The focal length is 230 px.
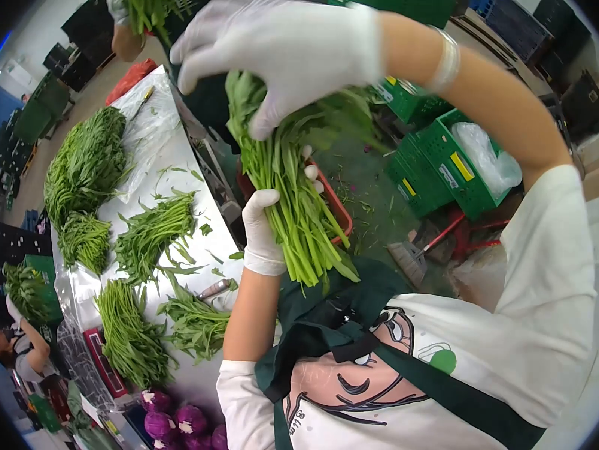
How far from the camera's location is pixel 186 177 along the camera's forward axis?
0.665m

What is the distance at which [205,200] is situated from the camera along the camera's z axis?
642 mm

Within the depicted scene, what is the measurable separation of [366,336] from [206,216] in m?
0.552

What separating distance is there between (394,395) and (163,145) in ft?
2.985

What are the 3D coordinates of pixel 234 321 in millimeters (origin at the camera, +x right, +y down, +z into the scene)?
(-99, 144, 315)

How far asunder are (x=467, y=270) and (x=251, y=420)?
51.38 inches

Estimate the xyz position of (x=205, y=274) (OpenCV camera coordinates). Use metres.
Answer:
(-0.268, 0.140, 0.608)

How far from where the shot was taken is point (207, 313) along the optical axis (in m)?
0.546

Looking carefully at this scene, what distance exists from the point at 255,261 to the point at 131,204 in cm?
67.5

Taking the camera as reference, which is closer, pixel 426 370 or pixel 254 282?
pixel 426 370

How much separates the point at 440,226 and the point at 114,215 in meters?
1.840

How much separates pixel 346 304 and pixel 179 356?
2.023 feet

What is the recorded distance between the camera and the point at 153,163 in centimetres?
68.4

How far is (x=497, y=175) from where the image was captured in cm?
58.7

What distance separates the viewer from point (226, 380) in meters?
0.281

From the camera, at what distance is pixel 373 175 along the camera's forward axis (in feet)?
4.706

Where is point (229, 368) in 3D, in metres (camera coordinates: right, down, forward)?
(-0.112, 0.225, 0.299)

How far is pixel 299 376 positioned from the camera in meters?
0.234

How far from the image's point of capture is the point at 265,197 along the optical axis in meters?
0.244
